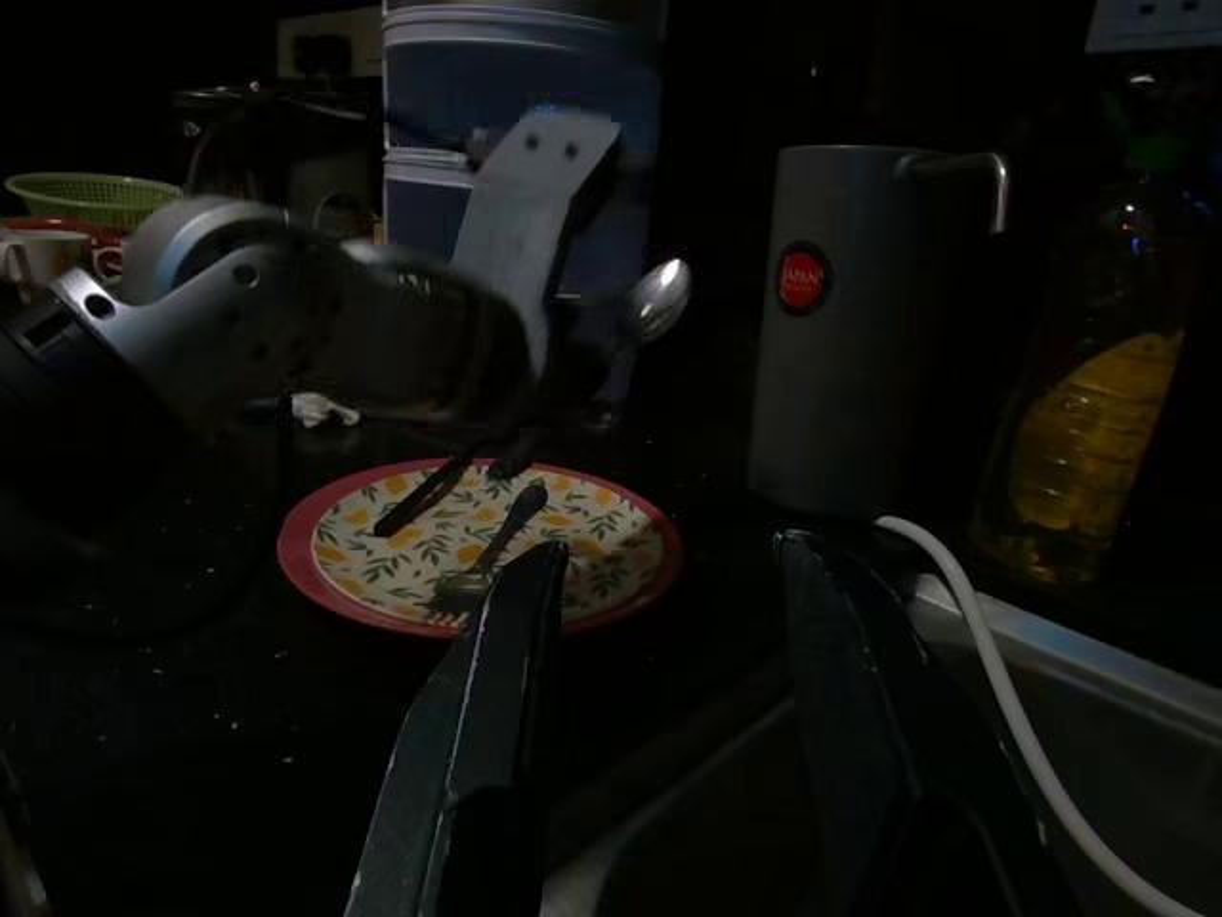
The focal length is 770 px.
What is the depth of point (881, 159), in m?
0.456
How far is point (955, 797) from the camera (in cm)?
6.5
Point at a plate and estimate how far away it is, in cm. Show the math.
Position in the image: (375, 581)
Edge pixels: (277, 548), (680, 548)
Apparent size = 680 − 277 = 403 px
Actual size ≈ 21.7 cm
Distance = focal length × actual size / apparent size = 770 × 21.7 / 403 = 41.5 cm
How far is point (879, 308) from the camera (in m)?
0.478
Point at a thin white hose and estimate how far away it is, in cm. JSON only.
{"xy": [1117, 870], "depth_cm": 38.6}
